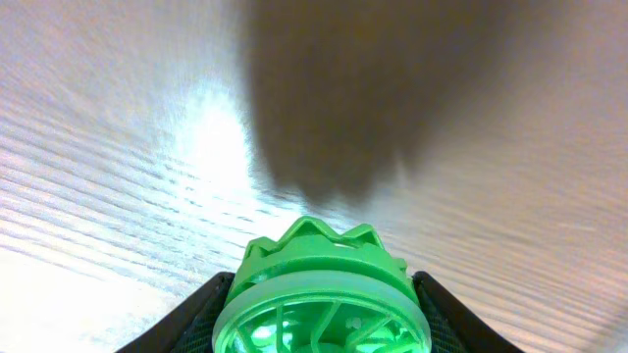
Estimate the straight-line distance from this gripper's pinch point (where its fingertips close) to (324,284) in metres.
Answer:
0.03

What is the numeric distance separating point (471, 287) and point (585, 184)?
6.4 centimetres

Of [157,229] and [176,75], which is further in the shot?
[157,229]

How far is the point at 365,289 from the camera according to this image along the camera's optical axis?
6.6 cm

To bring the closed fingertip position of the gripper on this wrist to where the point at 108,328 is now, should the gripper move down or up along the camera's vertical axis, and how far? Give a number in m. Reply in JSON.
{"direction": "down", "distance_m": 0.040}

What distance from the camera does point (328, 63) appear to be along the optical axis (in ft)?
0.34

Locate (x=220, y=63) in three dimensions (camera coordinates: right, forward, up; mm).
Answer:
(-31, 101, 37)

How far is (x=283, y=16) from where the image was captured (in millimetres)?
96

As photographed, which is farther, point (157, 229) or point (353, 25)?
point (157, 229)

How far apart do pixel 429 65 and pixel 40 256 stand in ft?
0.56

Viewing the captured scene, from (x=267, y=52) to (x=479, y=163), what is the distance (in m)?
0.09

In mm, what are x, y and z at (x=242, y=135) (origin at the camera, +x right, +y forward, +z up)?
(-26, 112, 15)

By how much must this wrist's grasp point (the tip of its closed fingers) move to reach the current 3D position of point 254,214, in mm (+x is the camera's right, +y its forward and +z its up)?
(-24, 32, 19)

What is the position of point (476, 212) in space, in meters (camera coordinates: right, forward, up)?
(0.065, 0.130, -0.014)

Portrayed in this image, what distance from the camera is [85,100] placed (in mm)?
105

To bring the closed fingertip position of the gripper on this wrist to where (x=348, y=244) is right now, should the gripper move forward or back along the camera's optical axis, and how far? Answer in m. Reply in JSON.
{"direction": "back", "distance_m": 0.019}

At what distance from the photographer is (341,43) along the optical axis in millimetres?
100

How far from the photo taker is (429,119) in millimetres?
112

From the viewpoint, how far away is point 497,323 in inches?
6.32

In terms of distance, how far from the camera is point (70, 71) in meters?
0.10

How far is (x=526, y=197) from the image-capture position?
12.8 cm

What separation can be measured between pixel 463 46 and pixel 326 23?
4.5 centimetres

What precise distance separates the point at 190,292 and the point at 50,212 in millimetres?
64

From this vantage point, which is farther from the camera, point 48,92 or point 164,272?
point 164,272
